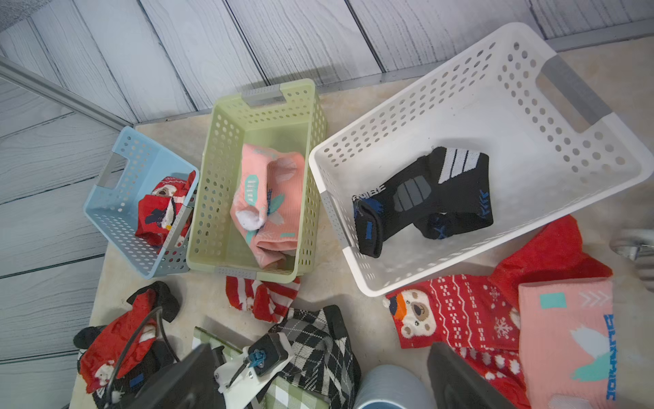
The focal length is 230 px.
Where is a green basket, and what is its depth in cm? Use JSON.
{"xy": [273, 117], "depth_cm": 44.8}
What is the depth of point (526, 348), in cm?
25.7
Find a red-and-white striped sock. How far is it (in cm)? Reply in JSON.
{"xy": [266, 299], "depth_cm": 36.4}
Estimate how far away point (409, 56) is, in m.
0.387
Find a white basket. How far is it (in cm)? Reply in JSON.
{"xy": [555, 169], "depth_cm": 29.2}
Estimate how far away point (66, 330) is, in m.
0.567
